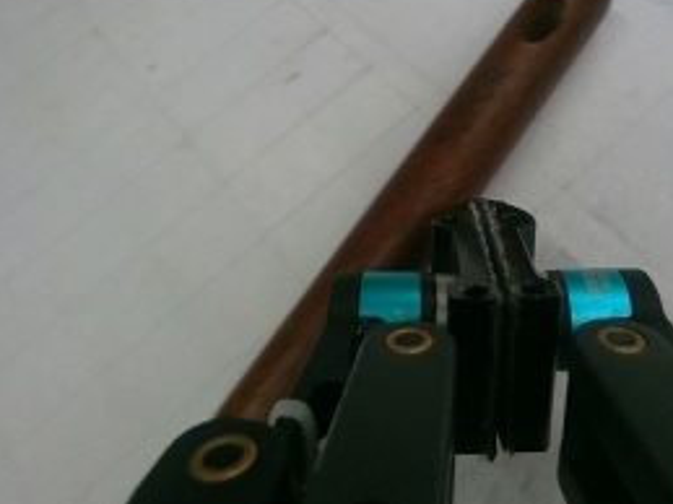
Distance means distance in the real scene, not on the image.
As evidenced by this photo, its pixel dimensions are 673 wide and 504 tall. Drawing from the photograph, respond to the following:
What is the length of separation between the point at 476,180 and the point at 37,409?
0.346 feet

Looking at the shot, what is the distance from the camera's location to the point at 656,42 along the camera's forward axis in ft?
0.40

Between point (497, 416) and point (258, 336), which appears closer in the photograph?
point (497, 416)

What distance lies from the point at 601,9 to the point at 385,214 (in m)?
0.08

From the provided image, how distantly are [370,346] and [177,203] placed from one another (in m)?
0.09

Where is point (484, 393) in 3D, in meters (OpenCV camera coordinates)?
(0.019, 0.018, 0.072)

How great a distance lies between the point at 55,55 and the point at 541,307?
0.541 ft

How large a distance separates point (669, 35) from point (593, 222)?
0.172 feet

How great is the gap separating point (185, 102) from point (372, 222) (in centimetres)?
8.0

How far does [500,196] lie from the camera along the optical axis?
0.389 feet

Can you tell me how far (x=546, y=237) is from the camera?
0.368 ft

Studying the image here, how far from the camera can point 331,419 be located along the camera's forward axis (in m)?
0.07

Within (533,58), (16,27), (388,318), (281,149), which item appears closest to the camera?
(388,318)

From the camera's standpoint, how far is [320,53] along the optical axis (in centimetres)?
14.8

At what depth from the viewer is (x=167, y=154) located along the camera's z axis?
0.491 ft

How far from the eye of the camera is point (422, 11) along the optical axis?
14.4cm

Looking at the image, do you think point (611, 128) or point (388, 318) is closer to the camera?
point (388, 318)

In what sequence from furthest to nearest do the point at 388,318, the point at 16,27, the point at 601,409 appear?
the point at 16,27 → the point at 388,318 → the point at 601,409

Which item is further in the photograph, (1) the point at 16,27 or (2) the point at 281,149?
(1) the point at 16,27

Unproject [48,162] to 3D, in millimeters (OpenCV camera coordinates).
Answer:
(-75, -24, 160)

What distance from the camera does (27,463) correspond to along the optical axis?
129 millimetres

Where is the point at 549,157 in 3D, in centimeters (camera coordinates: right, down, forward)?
(4.7, -2.1, 11.9)

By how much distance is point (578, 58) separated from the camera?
0.412 feet
